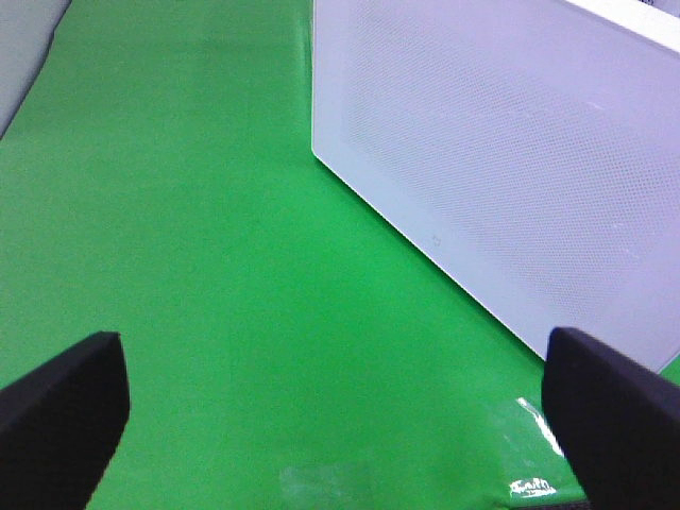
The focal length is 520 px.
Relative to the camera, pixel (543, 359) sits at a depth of 38.1 cm.
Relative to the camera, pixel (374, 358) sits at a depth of 37.9 cm.
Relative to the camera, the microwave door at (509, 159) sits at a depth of 30.6 cm.
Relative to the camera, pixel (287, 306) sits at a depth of 40.6 cm.
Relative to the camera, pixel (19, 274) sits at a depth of 41.8 cm.
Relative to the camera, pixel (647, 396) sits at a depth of 8.8 cm.
